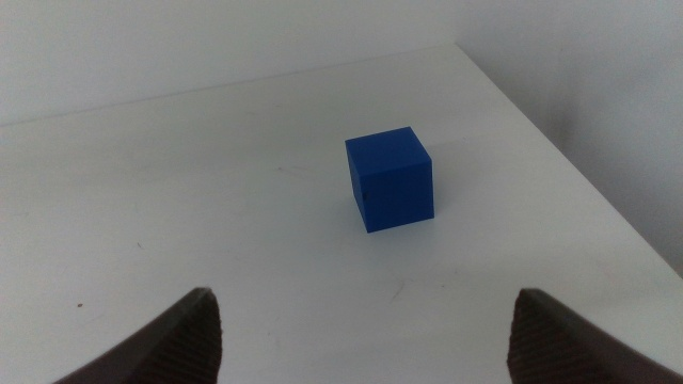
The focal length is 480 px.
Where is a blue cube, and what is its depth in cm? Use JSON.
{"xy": [390, 178], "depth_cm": 32.3}
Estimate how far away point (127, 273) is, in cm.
35.3
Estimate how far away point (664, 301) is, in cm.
26.2
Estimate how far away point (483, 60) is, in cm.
64.1
